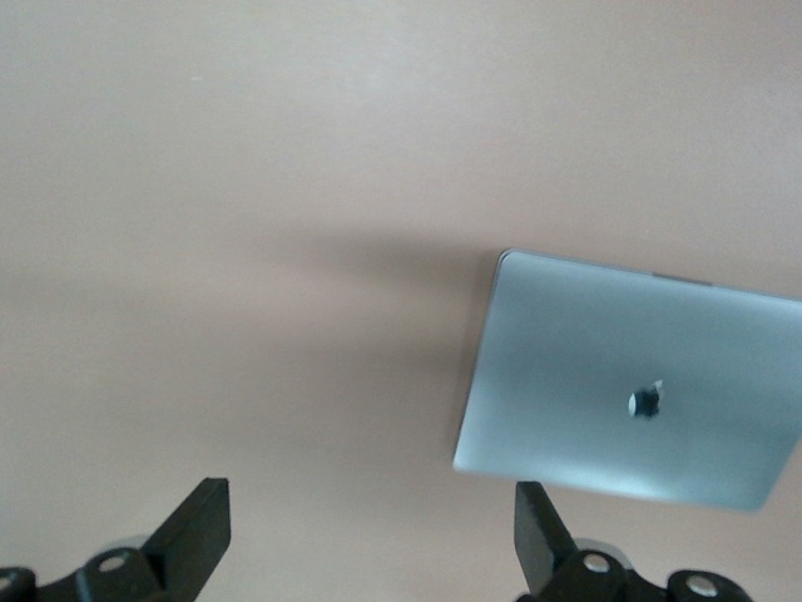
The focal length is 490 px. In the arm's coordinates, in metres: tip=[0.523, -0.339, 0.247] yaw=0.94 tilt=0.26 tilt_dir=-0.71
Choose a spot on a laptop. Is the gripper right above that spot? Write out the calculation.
Laptop: pixel (630, 383)
Spot straight below the gripper: (397, 277)
Error right in the picture ≈ 0.200 m
Error up in the picture ≈ -0.096 m
Picture right, in the arm's axes = (cos(yaw), sin(yaw)) = (cos(0.94), sin(0.94)) = (0.590, 0.808)
Picture up, in the arm's axes = (-sin(yaw), cos(yaw)) = (-0.808, 0.590)
Move = error right × picture right + error up × picture up = 0.200 × (0.590, 0.808) + (-0.096) × (-0.808, 0.590) = (0.196, 0.105) m
Target = tip + move = (0.523, -0.339) + (0.196, 0.105) = (0.719, -0.234) m
Distance to move = √(0.196² + 0.105²) = 0.222 m
Lined up (within 0.02 m)? 0.222 ≥ 0.02, so no
